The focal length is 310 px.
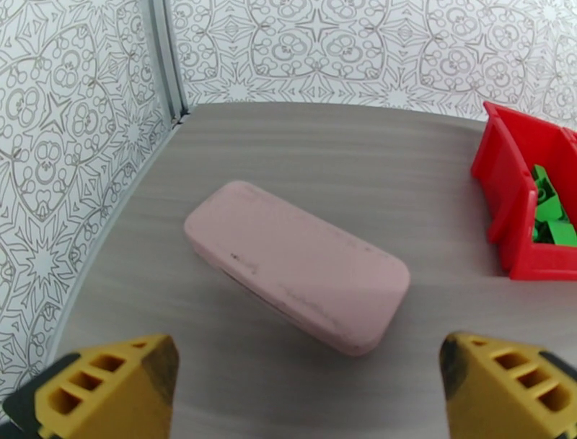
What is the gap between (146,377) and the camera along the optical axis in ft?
0.230

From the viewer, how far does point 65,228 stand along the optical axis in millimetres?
252

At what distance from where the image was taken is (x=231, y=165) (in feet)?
1.023

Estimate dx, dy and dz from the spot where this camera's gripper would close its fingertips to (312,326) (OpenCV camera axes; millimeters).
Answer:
(4, 19, 77)

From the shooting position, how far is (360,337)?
15.5cm

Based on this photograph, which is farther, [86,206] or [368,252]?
[86,206]

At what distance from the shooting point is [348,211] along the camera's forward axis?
0.261 meters

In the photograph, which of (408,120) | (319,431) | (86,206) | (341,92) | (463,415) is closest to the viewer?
(463,415)

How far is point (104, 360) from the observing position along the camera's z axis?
0.066 m

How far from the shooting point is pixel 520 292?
191mm

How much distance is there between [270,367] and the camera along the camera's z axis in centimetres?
16.9

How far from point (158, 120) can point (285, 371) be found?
0.417 m

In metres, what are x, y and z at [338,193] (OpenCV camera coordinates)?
(0.034, -0.016, 0.277)

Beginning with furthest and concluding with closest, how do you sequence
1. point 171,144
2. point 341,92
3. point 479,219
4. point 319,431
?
point 341,92
point 171,144
point 479,219
point 319,431

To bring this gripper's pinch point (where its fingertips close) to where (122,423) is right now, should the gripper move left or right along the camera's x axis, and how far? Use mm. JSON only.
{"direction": "left", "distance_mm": 50}

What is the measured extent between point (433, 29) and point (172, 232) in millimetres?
408

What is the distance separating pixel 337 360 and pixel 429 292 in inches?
3.36

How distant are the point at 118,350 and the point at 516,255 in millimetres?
234

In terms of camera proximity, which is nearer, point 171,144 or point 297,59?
point 171,144

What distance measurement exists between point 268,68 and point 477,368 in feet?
1.424

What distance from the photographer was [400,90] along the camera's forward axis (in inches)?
15.86

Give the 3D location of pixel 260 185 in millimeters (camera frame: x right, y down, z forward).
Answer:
(-40, -24, 287)

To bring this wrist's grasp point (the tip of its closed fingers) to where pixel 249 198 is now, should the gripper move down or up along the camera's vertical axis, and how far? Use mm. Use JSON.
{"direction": "up", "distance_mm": 58}

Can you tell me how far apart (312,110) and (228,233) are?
247mm

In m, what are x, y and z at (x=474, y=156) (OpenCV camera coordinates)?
(0.212, -0.067, 0.321)

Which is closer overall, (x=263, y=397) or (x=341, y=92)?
(x=263, y=397)

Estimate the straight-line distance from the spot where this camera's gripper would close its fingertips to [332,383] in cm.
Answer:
9.2
